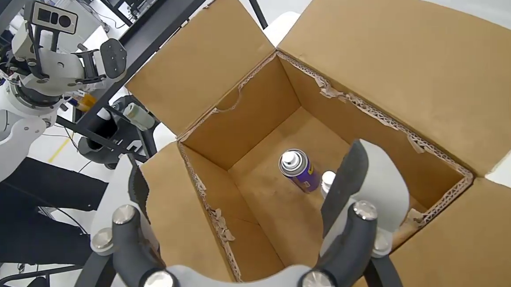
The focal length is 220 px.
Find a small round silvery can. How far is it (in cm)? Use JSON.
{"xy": [295, 164], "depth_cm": 30.5}
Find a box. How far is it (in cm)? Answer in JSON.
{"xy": [436, 84], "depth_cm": 19.7}
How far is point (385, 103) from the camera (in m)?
0.222
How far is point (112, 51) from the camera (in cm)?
31.2
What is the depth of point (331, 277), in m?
0.060
